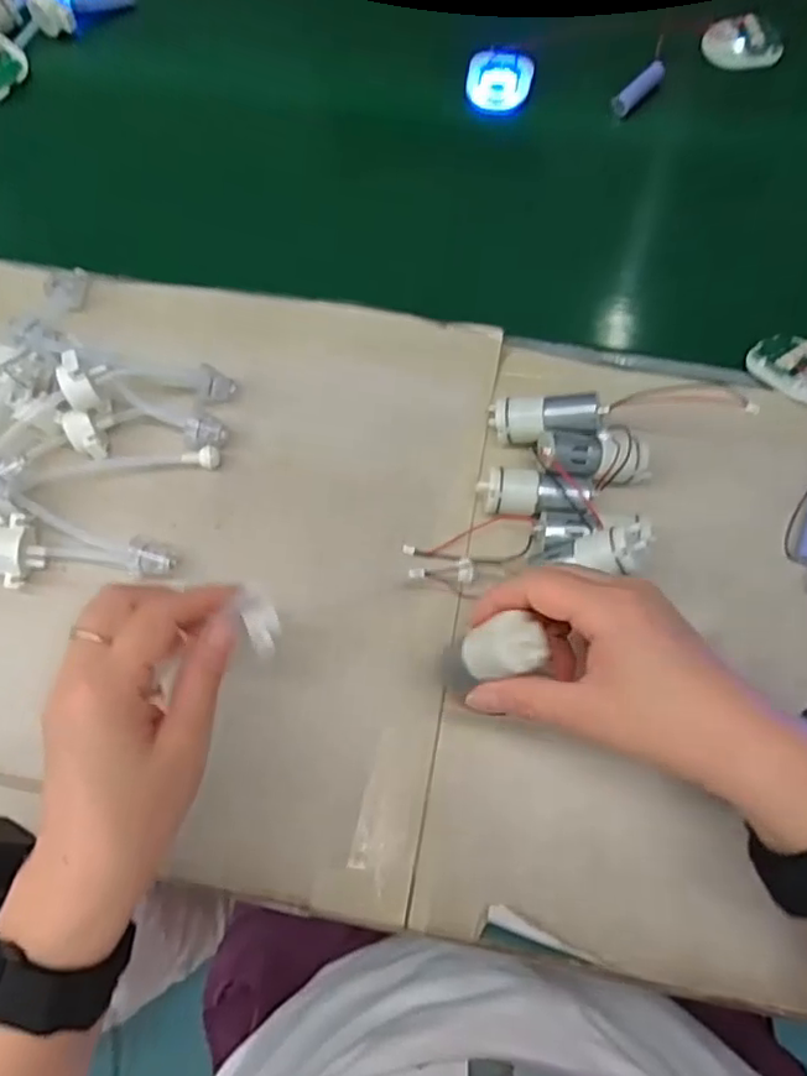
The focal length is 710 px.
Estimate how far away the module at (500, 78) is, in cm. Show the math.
Edge pixels: (465, 82), (533, 82)
Physical size ≈ 5.2 cm
Size in pixels = 533 - 465 = 68 px
Distance from the camera = focal length * physical size / size in pixels = 710 * 5.2 / 68 = 54.3 cm
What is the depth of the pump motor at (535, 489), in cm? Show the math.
Edge pixels: (476, 489), (594, 495)
Physical size ≈ 6.6 cm
Size in pixels = sqrt((594 - 476)^2 + (495 - 489)^2) = 118 px
Distance from the camera = focal length * physical size / size in pixels = 710 * 6.6 / 118 = 39.7 cm
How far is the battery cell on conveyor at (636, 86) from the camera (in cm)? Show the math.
Edge pixels: (614, 113), (664, 65)
Physical size ≈ 5.3 cm
Size in pixels = sqrt((664 - 614)^2 + (113 - 65)^2) = 69 px
Distance from the camera = focal length * physical size / size in pixels = 710 * 5.3 / 69 = 54.5 cm
